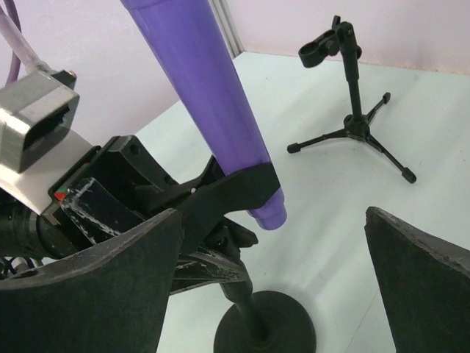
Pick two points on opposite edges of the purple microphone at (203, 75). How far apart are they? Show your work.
Physical size ≈ 3.2 cm
Edge pixels: (177, 91), (230, 59)
Size in the image = sqrt((230 - 177)^2 + (91 - 59)^2) = 62 px
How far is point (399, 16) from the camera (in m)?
0.60
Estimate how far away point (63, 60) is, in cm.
67.3
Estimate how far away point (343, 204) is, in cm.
44.5
